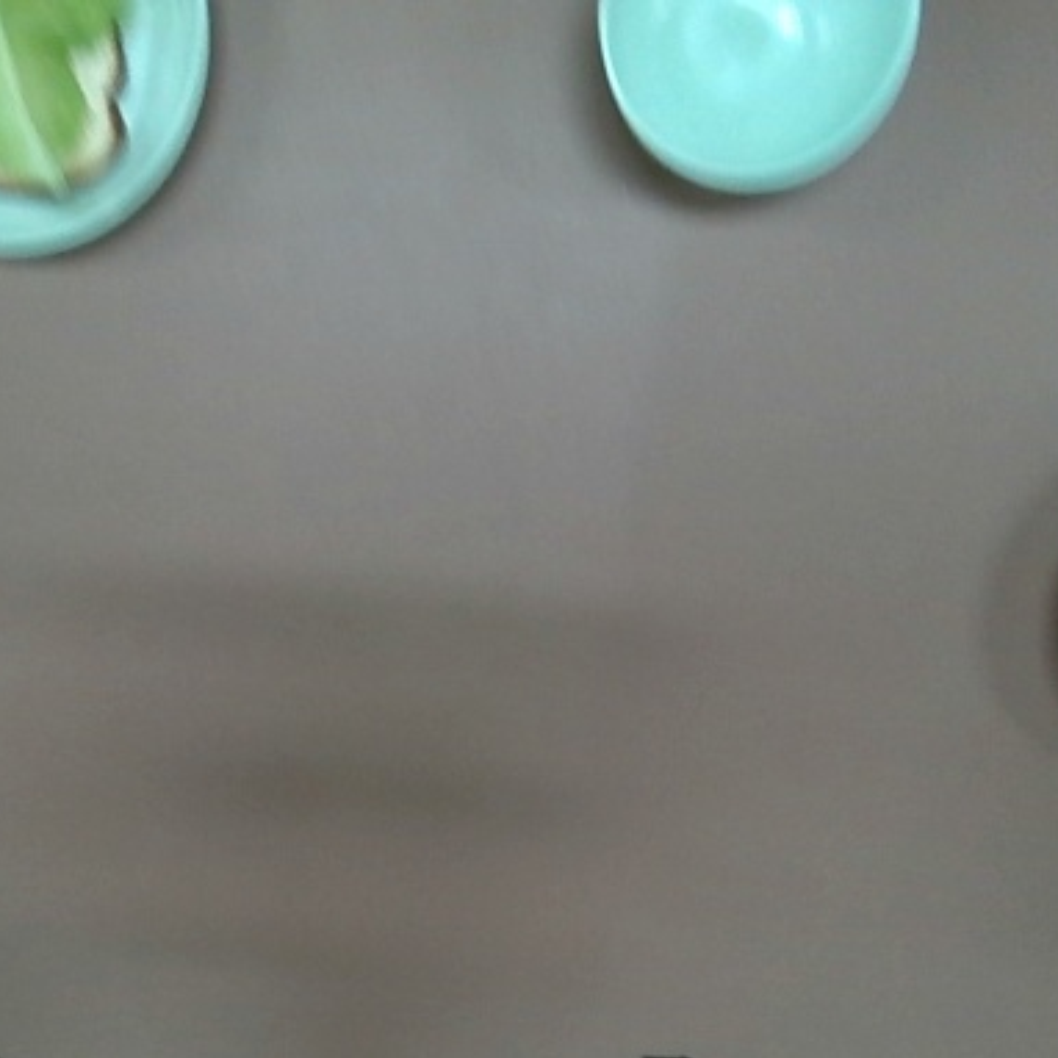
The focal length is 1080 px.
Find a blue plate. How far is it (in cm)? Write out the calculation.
Pixel: (746, 95)
Opposite edges: (616, 96), (895, 96)
Span in pixels = 895 - 616 = 279 px
Actual span ≈ 12.0 cm
Depth = focal length × actual span / span in pixels = 1080 × 12.0 / 279 = 46.5 cm
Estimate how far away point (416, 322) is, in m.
0.533
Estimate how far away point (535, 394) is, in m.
0.541
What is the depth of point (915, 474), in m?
0.546
